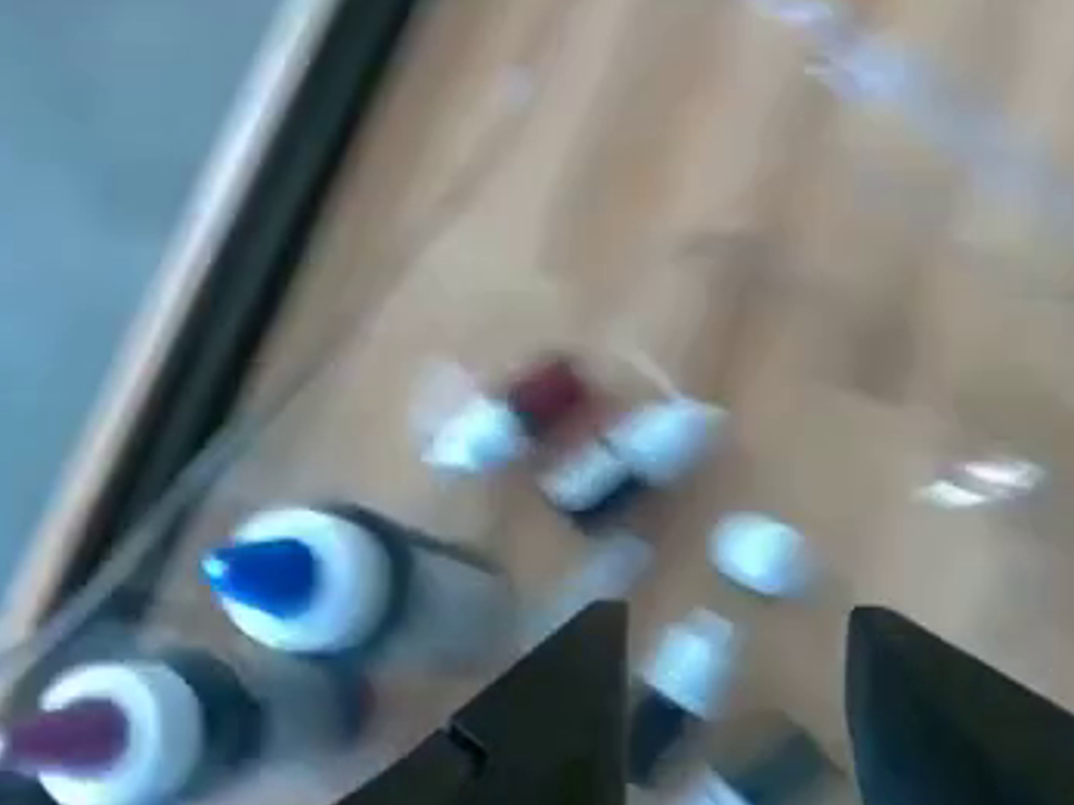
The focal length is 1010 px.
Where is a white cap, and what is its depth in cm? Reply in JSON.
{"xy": [688, 673], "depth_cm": 26.0}
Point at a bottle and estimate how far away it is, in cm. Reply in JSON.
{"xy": [143, 726], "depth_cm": 18.5}
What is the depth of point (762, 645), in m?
0.268
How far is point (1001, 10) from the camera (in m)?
0.292
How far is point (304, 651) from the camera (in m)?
0.192
